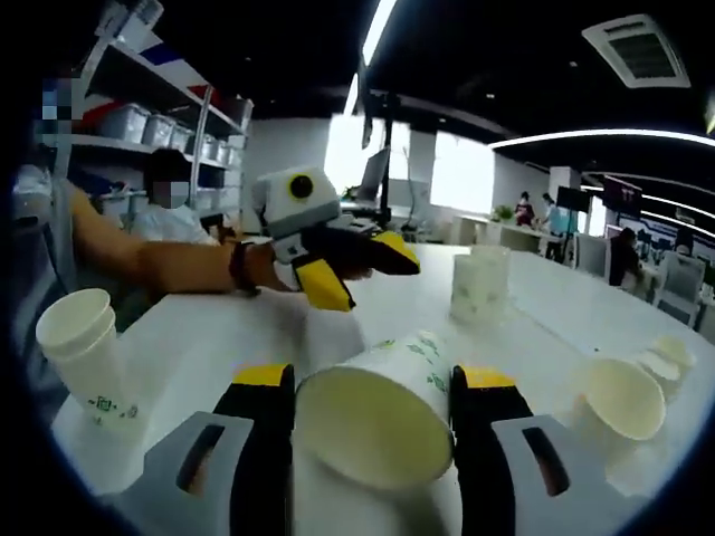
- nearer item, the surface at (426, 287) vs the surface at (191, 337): The surface at (191, 337)
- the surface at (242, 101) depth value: 2.43 metres
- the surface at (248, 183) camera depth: 4.00 metres
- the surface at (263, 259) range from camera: 0.28 metres
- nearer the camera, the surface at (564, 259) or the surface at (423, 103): The surface at (564, 259)
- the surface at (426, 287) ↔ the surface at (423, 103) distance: 4.11 metres
